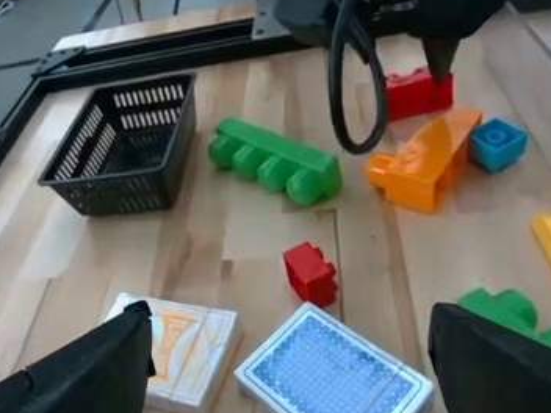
Operator: Suppose the long green brick at column 298, row 169 and the orange brick at column 417, row 174 trade spots. Would the long green brick at column 298, row 169 then be the one farther left in the image?
Robot: No
Operator: Passing an item from the spot of the orange brick at column 417, row 174 to the spot of the long green brick at column 298, row 169, which image direction does it move: right or left?
Robot: Left
